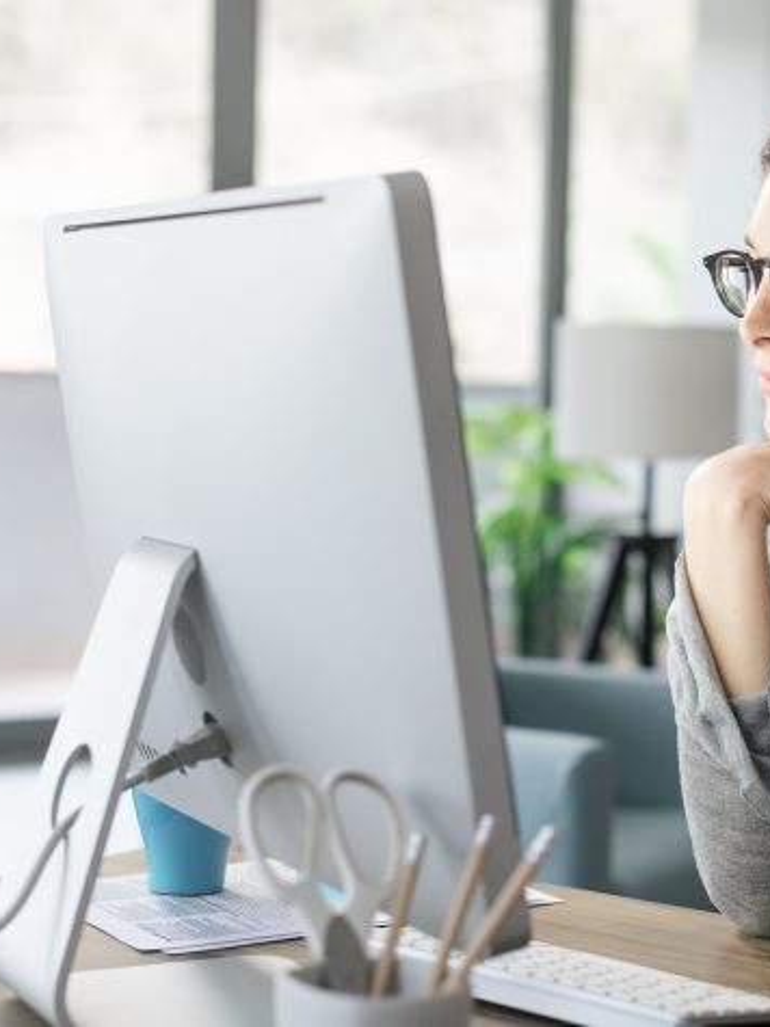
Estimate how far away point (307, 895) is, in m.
1.568
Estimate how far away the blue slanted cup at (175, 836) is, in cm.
204.6
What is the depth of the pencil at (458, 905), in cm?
153.1
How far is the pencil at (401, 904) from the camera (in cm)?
153.8
